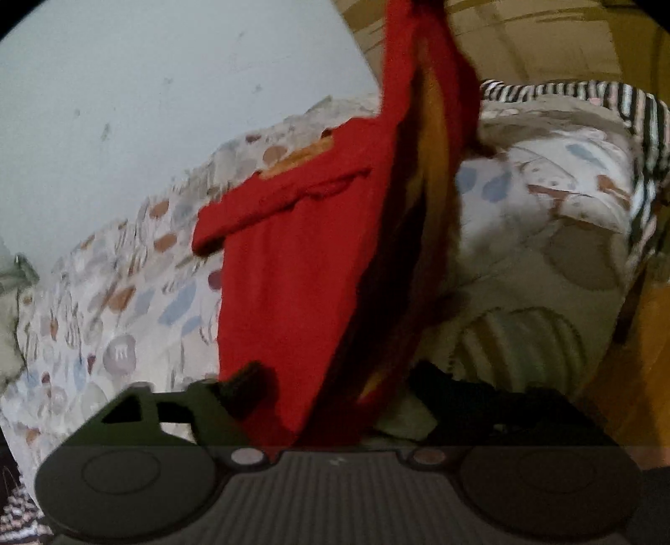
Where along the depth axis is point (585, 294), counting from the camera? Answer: Roughly 14.3 cm
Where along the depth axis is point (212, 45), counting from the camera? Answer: Roughly 111.1 cm
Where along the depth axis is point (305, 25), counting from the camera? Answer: Roughly 119.9 cm
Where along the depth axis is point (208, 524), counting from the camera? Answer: Roughly 3.7 cm
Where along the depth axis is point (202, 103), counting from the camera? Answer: Roughly 124.2 cm
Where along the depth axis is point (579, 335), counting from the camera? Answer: Roughly 13.9 cm
